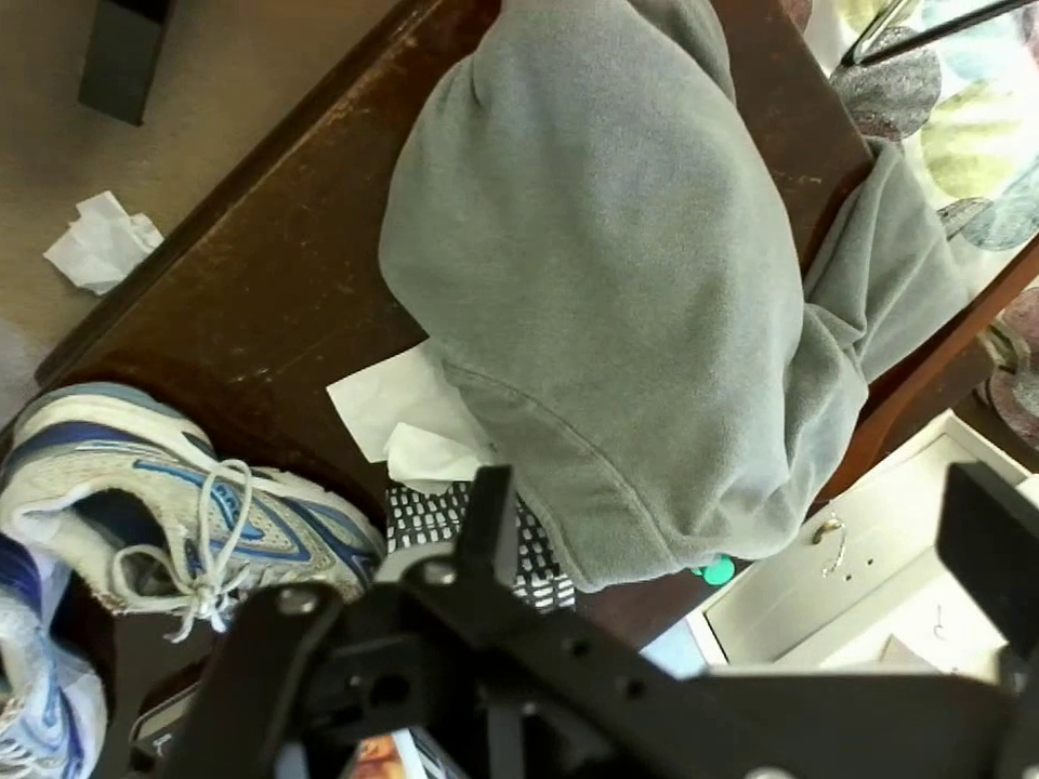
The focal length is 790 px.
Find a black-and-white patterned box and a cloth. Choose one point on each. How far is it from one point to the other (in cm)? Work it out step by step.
Black-and-white patterned box: at (426, 516), depth ≈ 57.5 cm
Cloth: at (601, 269), depth ≈ 42.4 cm
Gap in the image plane ≈ 19.8 cm
Depth gap = 57.5 - 42.4 = 15.1 cm
Total distance = √(gap in the image plane² + depth gap²) = √(19.8² + 15.1²) = 24.9 cm
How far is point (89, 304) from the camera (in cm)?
126.6
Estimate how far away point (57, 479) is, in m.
0.435
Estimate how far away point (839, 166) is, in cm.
54.7
